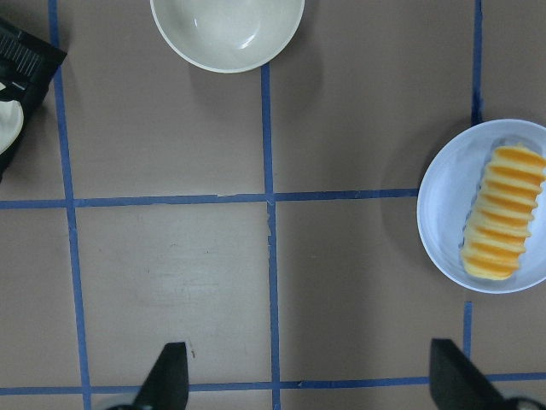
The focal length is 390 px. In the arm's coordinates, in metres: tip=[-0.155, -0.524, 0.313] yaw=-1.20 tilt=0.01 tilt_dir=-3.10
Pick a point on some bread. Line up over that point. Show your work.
Bread: pixel (497, 232)
Spot straight below the gripper: (286, 223)
Gap right in the image: about 0.234 m
Gap up in the image: about -0.006 m
Image right, in the arm's axes = (cos(yaw), sin(yaw)) = (cos(-1.20), sin(-1.20)) = (0.362, -0.932)
Image up, in the arm's axes = (-sin(yaw), cos(yaw)) = (0.932, 0.362)
Move = gap right * image right + gap up * image up = 0.234 * (0.362, -0.932) + (-0.006) * (0.932, 0.362) = (0.079, -0.220) m
New position = tip + move = (-0.155, -0.524) + (0.079, -0.220) = (-0.076, -0.744) m
Length of the move = sqrt(0.079^2 + (-0.220)^2) = 0.234 m
Lined up before moving (within 0.02 m)? 0.234 >= 0.02, so no
